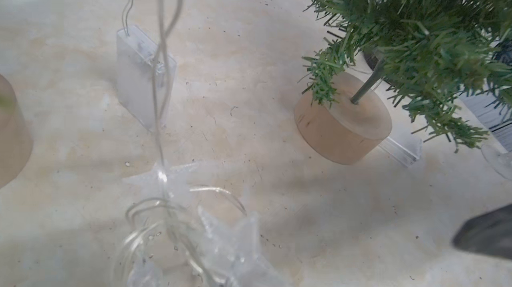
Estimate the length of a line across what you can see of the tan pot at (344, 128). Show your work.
Real size ≈ 10.6 cm
Edges: (309, 145), (374, 92)
Size in pixels = √((374 − 309)² + (145 − 92)²) = 84 px
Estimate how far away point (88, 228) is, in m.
0.193
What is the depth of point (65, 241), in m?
0.184
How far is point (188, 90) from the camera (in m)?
0.303
